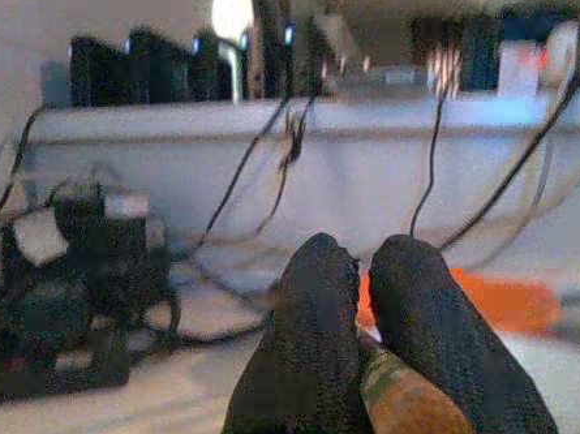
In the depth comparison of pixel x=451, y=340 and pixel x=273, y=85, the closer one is pixel x=451, y=340.
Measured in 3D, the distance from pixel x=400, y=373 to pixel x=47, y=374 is 38.0 centimetres.
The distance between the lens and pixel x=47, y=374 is 37.9 centimetres.
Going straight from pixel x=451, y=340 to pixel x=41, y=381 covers 38.3 centimetres.
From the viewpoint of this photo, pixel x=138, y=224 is 59.1 centimetres away.
